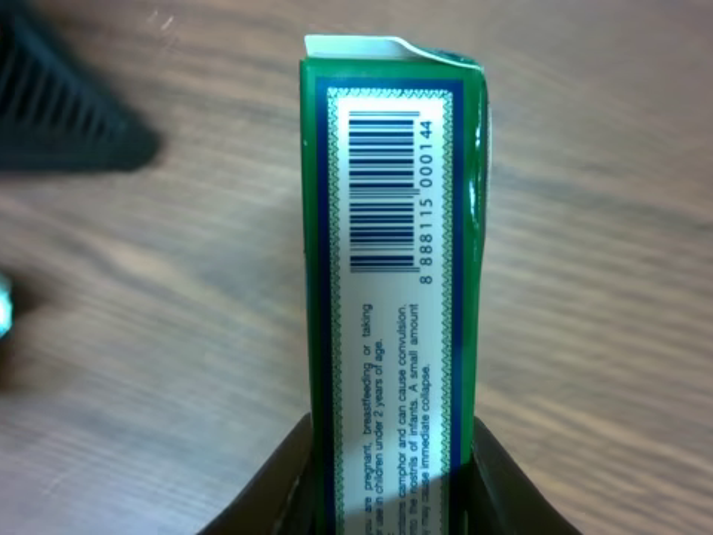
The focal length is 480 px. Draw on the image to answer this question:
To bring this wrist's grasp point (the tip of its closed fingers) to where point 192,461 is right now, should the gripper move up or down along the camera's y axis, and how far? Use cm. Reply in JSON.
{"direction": "down", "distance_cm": 5.2}

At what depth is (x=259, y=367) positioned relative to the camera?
0.721 ft

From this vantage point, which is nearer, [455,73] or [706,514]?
[455,73]

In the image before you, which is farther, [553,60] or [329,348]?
[553,60]

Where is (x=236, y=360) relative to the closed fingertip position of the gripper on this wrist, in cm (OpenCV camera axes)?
(-6.0, 0.7, 12.5)

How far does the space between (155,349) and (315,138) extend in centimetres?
18.0

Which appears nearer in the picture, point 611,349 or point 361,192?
point 361,192

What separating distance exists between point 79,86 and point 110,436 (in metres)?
0.14

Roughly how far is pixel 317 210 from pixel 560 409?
20.4 centimetres

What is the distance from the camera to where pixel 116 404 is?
217 millimetres

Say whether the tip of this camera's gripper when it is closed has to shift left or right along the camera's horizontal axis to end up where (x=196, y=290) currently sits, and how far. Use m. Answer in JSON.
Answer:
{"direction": "left", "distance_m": 0.077}

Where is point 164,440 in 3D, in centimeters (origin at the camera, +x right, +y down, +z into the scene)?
(-8.4, 7.6, 21.8)

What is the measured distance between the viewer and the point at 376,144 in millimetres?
67

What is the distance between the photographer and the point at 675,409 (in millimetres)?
230

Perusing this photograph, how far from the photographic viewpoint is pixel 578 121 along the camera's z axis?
226mm

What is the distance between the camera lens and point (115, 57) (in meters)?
0.21

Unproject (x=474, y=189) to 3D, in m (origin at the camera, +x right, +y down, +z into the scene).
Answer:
(0.017, -0.011, 0.069)

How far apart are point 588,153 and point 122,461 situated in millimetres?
257

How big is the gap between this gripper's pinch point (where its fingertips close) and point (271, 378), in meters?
0.13

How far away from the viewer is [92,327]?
0.710ft

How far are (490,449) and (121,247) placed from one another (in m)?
0.19

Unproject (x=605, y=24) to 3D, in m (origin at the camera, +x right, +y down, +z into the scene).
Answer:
(0.122, -0.119, 0.225)

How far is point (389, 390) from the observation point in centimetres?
7.3

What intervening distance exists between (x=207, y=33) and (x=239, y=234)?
0.09 metres

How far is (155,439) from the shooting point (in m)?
0.22
